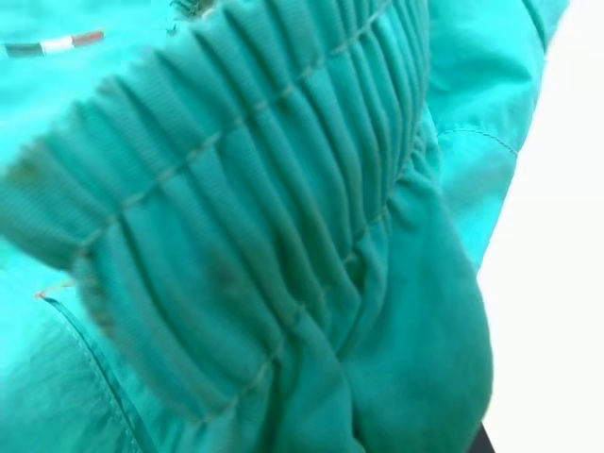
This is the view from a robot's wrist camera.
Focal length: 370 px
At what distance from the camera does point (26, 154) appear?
2.7 inches.
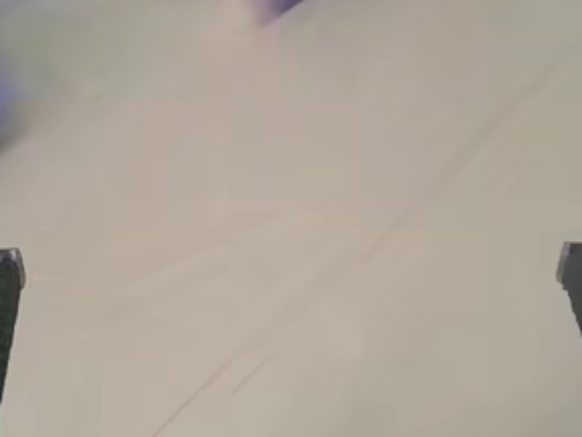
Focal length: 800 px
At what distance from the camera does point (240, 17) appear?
18.6 inches.
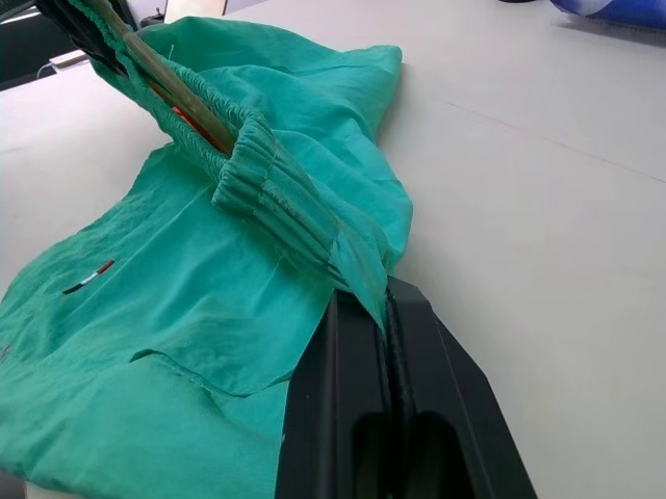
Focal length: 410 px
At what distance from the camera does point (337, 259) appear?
3.3 inches.
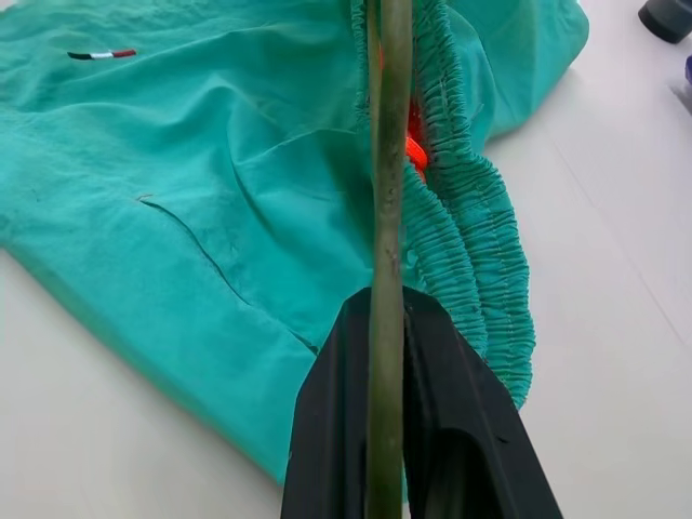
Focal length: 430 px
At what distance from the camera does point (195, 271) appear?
6.8 inches.
